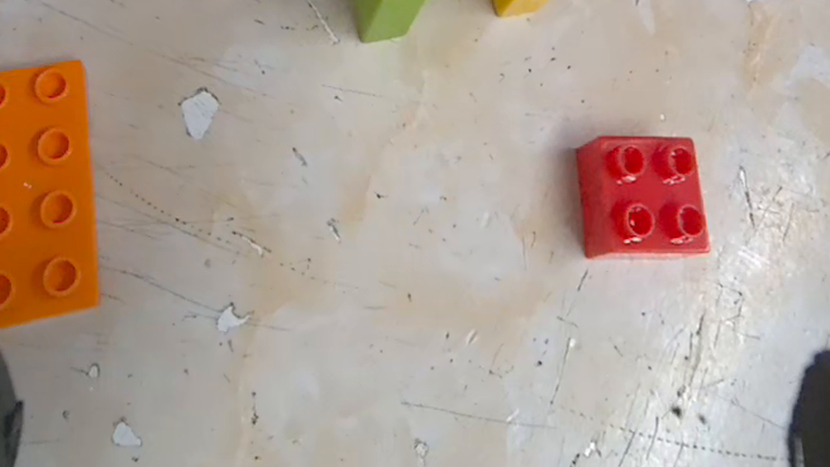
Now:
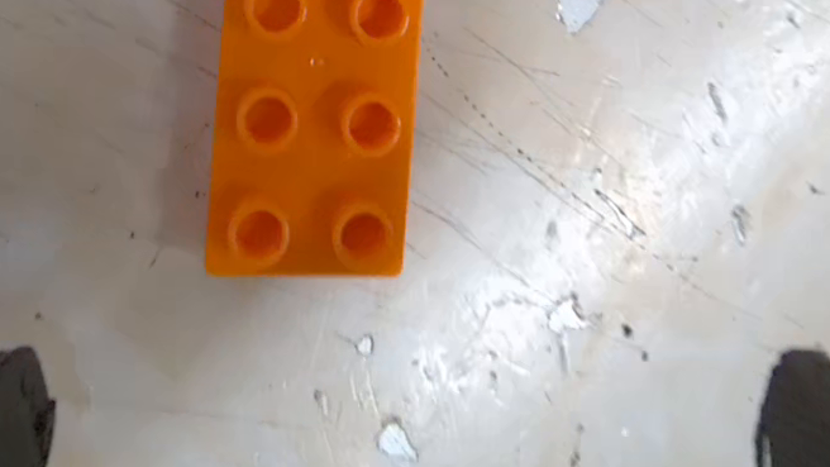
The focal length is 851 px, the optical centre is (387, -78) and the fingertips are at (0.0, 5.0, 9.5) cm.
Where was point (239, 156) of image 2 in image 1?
out of view
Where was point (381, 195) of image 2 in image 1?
[72, 249]
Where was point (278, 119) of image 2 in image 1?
[1, 219]
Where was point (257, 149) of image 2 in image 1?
out of view
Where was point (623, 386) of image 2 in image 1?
[278, 357]
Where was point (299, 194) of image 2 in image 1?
[19, 261]
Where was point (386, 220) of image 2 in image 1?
[77, 263]
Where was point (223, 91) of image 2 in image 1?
out of view
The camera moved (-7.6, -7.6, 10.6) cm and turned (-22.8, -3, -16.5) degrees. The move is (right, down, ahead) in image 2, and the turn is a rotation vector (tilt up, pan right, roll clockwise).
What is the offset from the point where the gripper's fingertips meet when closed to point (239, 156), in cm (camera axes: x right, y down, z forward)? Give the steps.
Match in image 1: out of view, so can't triangulate
Depth ≈ 13.0 cm
Right of the camera ≈ -2.3 cm
Down from the camera ≈ 3.4 cm
From the fingertips = (right, down, depth) - fingertips = (-2.3, 3.4, 13.0) - (0.0, 5.0, 9.5) = (-2.3, -1.6, 3.5) cm
Between the fingers? no
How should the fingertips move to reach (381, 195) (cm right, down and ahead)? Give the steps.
Match in image 1: (72, 249)
Lens distortion: small
Corrected for the turn = (72, 249) rotated by (22.8, 3, 16.5) degrees = (108, -191)
Parallax in y = -191 - 195 = -386 px
Pixels from centre = -191 - (-78) = -113 px
Depth = (focal length × move down - pixels from centre × move ahead) / parallax = (851 × (-7.6) - (-113) × 10.6) / (-386) = (-6467.6 - (-1197.8)) / (-386) = -5269.8 / (-386) = 13.7 cm
Right of the camera ≈ -0.1 cm
Down from the camera ≈ 4.1 cm
From the fingertips = (right, down, depth) - fingertips = (-0.1, 4.1, 13.7) - (0.0, 5.0, 9.5) = (-0.1, -0.9, 4.2) cm
Between the fingers? no
